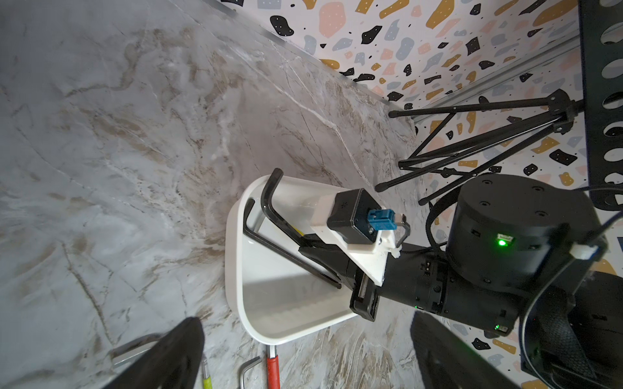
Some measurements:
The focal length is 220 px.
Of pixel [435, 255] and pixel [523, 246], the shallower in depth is pixel [523, 246].
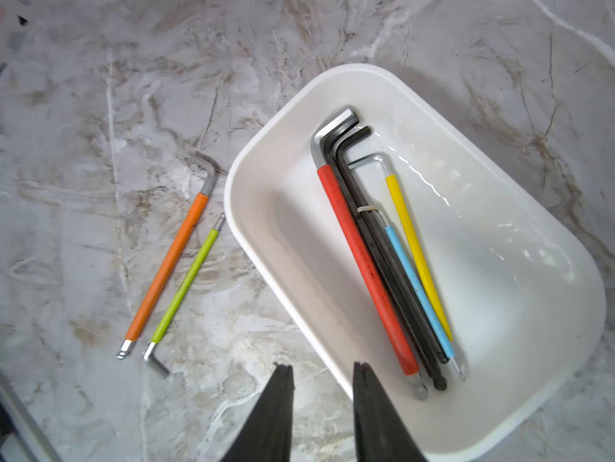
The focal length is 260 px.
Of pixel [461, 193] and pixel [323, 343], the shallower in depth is pixel [323, 343].
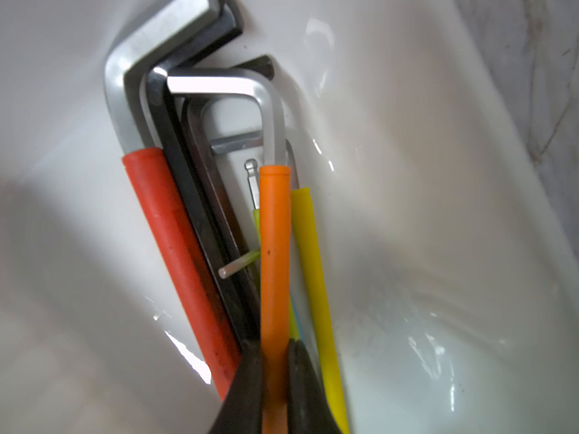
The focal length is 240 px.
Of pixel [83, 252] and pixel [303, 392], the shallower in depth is pixel [303, 392].
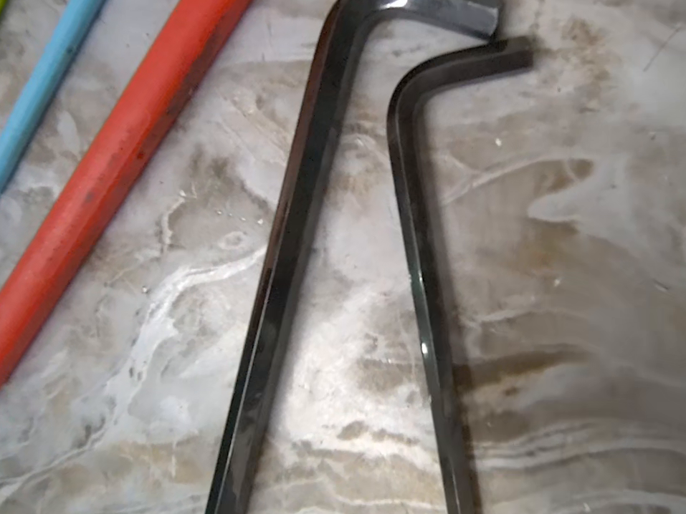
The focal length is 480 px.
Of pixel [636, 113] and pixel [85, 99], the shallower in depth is pixel [636, 113].
